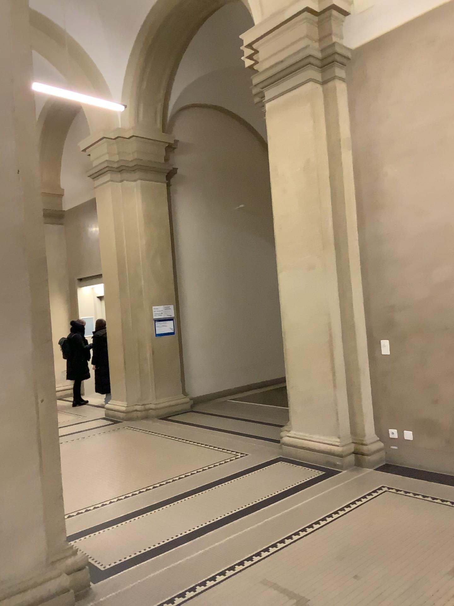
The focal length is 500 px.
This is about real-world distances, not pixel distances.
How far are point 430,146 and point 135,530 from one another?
13.6 feet

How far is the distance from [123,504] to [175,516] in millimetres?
583

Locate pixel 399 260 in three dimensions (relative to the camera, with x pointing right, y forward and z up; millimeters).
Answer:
(1683, 4871, 348)

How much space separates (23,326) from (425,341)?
354 cm

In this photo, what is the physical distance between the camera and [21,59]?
310 cm

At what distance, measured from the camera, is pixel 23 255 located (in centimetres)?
294

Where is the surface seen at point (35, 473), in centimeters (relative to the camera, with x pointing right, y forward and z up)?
(-110, 291, -102)

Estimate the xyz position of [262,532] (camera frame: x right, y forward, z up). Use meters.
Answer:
(0.26, 3.64, -1.71)

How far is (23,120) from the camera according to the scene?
307 cm

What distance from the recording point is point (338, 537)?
348cm

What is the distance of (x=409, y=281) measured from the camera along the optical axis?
4809 millimetres

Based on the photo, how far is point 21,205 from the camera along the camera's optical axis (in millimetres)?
2934

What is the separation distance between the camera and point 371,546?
10.9ft

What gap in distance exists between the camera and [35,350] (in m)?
2.98

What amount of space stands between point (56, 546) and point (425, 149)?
4378mm

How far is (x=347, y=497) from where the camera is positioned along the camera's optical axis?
4164 millimetres

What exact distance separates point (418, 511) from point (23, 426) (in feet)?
9.57
